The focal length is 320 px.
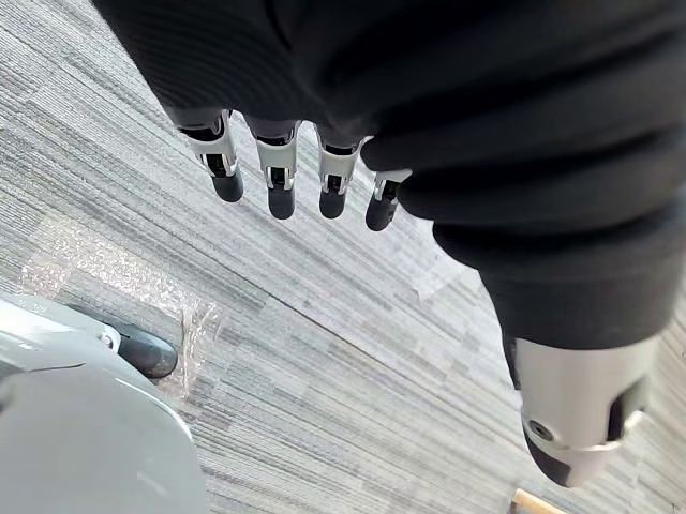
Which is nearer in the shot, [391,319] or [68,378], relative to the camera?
[68,378]

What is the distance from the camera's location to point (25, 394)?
13.5cm

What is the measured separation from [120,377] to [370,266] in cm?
57.4

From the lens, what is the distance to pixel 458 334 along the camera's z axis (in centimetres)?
81.6

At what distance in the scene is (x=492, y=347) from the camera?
857mm

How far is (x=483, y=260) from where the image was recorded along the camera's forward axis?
0.071 meters

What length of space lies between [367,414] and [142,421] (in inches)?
23.76

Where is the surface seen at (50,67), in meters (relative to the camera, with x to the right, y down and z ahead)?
(-0.483, -0.323, 0.512)

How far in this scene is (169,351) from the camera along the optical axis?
54.7 cm

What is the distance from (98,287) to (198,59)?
1.975ft

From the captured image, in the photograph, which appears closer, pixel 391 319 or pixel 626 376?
pixel 626 376

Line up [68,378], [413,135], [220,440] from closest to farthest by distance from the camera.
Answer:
[413,135] < [68,378] < [220,440]

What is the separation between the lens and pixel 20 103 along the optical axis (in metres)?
0.495

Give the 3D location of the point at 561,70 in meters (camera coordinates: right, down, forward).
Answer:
(0.029, -0.027, 0.044)

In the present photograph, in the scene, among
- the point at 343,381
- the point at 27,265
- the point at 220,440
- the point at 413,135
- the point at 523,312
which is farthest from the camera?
the point at 343,381

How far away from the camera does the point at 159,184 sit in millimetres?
566

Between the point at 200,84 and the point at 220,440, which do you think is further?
the point at 220,440

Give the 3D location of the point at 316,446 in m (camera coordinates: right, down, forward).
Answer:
(-0.072, 0.357, 0.657)

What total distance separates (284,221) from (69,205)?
344mm

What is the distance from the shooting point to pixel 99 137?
0.534 metres

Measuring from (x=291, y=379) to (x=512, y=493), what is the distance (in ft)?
2.266

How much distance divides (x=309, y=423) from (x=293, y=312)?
0.225 meters

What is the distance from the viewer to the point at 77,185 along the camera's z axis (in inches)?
20.47
